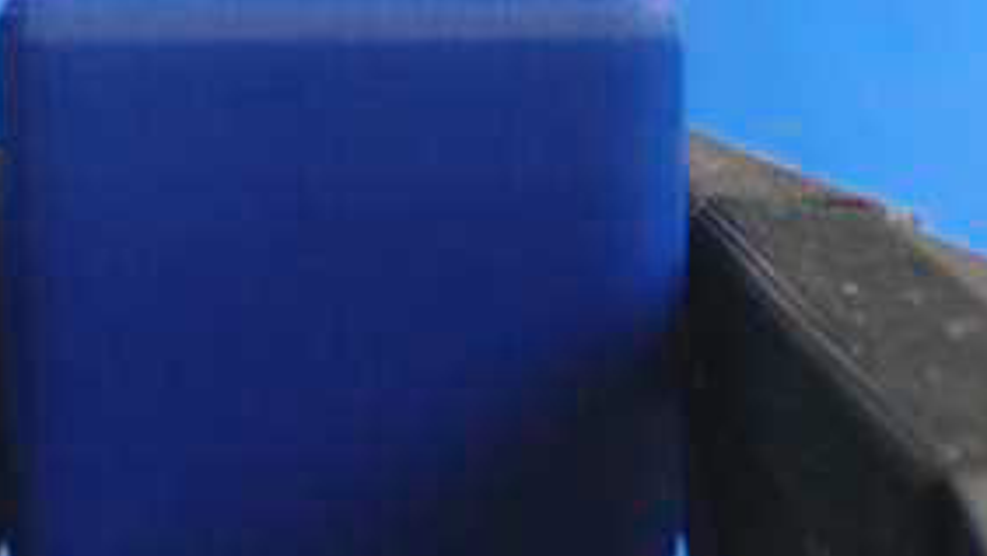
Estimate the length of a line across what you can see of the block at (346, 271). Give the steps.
True size ≈ 4.1 cm
Edges: (1, 271), (684, 271)
Size in the image = 684 - 1 = 683 px
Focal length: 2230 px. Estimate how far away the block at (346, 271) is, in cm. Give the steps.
Distance = focal length * true size / size in the image = 2230 * 4.1 / 683 = 13.4 cm
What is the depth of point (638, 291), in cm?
13.4
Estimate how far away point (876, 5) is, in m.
0.555
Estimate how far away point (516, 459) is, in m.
0.135
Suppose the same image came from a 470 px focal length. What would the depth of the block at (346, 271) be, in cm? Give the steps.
Distance = focal length * true size / size in the image = 470 * 4.1 / 683 = 2.8 cm
